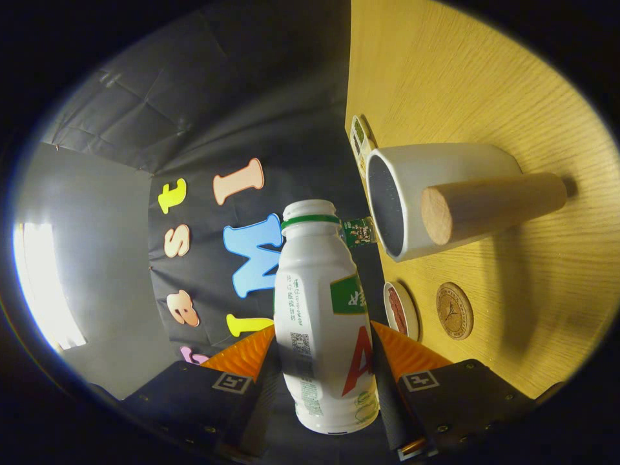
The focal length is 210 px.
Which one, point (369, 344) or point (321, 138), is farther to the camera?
point (321, 138)

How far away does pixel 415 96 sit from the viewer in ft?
0.603

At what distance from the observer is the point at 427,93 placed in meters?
0.157

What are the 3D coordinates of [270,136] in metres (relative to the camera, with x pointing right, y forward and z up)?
(-0.193, 0.895, 0.517)

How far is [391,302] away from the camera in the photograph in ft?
1.306

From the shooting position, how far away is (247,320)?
80.8cm

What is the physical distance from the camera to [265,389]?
0.069 metres

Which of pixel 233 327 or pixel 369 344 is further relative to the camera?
pixel 233 327

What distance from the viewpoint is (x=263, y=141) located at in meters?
0.902

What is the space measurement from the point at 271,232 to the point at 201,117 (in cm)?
81.4

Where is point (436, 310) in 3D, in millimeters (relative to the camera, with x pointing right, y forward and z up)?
(169, 232, -121)

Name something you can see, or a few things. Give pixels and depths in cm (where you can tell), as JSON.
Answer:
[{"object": "wooden table", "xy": [491, 97]}, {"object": "white cup", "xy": [446, 170], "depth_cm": 8.2}, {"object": "wooden handle", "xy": [488, 207]}, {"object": "round wooden coaster", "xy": [454, 310], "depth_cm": 18.1}, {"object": "white juice bottle", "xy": [318, 303], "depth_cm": 9.6}, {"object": "small round dish", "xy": [399, 309]}]

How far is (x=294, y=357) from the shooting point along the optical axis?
0.095 metres

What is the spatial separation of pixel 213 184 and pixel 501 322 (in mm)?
1110

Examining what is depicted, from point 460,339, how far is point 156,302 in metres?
1.399

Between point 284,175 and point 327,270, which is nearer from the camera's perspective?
point 327,270

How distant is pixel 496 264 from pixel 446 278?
0.311 ft

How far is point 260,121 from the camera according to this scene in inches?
34.68
